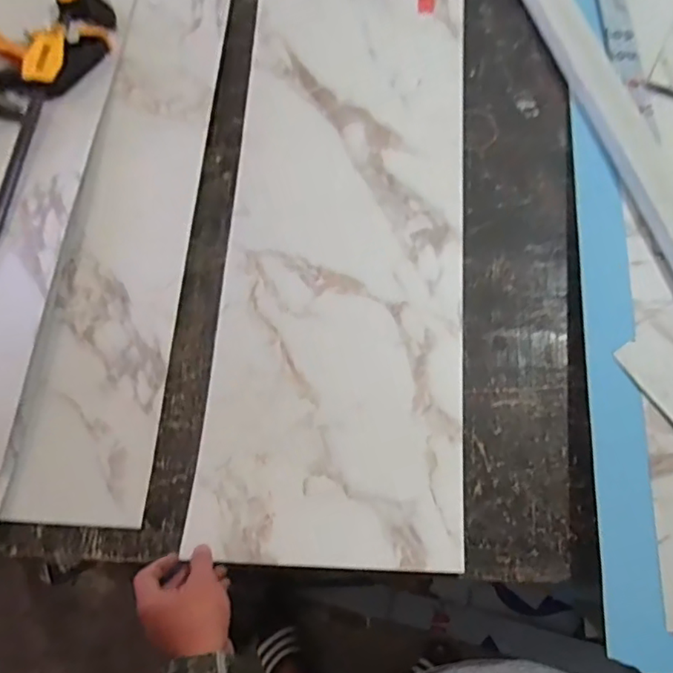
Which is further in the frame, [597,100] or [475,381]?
[597,100]

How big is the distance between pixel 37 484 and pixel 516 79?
32.78 inches

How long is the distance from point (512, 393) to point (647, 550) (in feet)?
0.739

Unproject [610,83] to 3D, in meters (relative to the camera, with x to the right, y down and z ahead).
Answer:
(0.378, -0.337, 0.831)

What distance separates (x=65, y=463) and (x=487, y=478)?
0.478 meters

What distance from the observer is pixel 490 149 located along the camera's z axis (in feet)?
2.777

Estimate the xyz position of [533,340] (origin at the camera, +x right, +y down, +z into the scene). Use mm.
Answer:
(243, 8, 701)

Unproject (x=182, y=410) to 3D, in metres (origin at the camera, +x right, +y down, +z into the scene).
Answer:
(-0.180, 0.093, 0.692)

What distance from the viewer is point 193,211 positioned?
2.654ft

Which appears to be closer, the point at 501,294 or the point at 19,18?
the point at 501,294

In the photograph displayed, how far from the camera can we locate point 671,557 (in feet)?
1.800

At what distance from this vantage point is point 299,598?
1.334 meters

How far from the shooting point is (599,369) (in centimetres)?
63.4

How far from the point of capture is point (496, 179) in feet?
2.707

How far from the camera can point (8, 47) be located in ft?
3.091

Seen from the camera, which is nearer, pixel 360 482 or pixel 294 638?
pixel 360 482

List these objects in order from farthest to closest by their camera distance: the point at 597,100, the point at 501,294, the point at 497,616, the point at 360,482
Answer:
1. the point at 497,616
2. the point at 597,100
3. the point at 501,294
4. the point at 360,482

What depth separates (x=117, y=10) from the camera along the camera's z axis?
975mm

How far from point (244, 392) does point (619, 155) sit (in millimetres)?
574

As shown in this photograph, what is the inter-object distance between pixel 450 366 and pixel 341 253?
208 millimetres

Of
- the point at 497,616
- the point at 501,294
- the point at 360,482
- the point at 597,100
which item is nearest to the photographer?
the point at 360,482

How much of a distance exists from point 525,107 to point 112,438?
0.713 meters

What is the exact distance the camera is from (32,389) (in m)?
0.708
